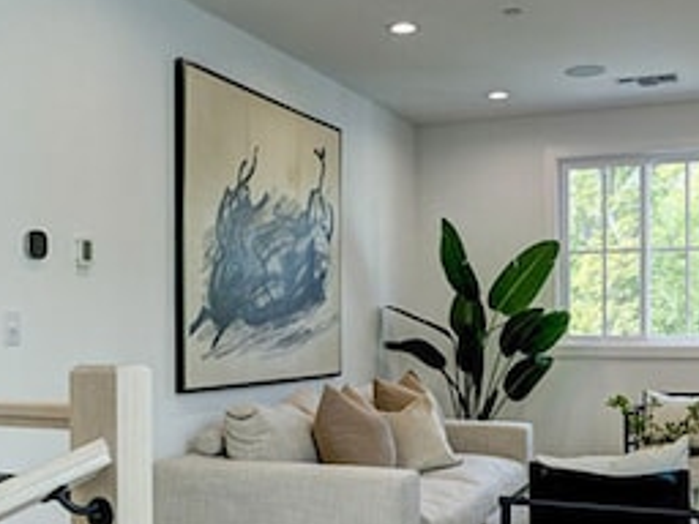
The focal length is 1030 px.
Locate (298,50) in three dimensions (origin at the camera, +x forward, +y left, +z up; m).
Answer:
(5.55, 0.28, 1.12)

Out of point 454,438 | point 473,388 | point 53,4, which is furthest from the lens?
point 473,388

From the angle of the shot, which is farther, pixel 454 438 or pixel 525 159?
pixel 525 159

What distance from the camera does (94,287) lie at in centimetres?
392

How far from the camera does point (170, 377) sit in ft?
14.5

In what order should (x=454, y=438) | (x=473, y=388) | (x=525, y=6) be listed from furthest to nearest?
(x=473, y=388) > (x=454, y=438) > (x=525, y=6)

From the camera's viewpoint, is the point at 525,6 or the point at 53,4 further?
the point at 525,6

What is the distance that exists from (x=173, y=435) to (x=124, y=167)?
1184 mm

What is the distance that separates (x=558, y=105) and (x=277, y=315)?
108 inches

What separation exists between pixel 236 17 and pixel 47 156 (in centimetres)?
157

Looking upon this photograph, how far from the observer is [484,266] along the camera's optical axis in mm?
7362

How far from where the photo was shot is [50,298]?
3.66m

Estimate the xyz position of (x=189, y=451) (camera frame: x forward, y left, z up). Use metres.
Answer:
(4.49, 0.71, -0.85)

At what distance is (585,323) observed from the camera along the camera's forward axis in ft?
23.5

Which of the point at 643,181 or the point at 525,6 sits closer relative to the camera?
the point at 525,6

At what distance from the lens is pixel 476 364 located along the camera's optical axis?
22.1 feet

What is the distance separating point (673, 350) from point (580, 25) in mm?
2606

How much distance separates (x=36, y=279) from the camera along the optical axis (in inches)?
142

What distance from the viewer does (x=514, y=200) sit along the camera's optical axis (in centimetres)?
732

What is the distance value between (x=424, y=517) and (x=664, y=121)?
13.0 feet

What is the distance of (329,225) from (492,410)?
6.28ft

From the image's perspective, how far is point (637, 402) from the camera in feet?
22.3

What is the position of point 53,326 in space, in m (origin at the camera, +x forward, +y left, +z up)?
(3.67, 1.08, -0.23)
